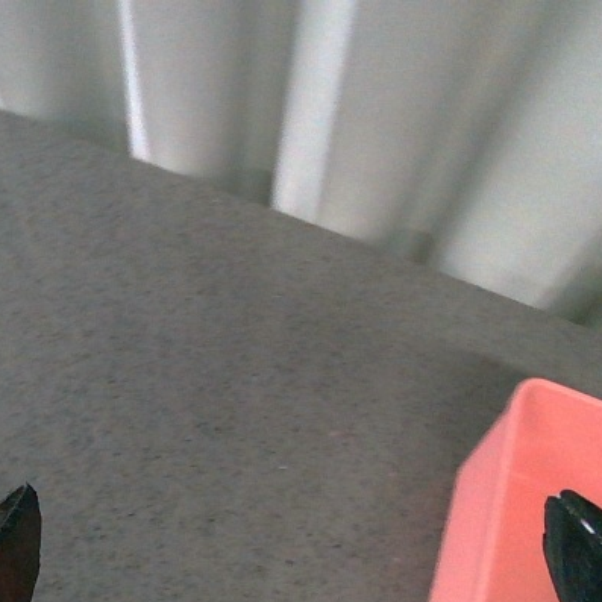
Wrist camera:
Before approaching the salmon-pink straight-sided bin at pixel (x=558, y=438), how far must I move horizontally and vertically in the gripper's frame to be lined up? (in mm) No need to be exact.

186 right / 146 down

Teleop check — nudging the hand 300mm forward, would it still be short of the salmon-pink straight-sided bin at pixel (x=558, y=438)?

nope

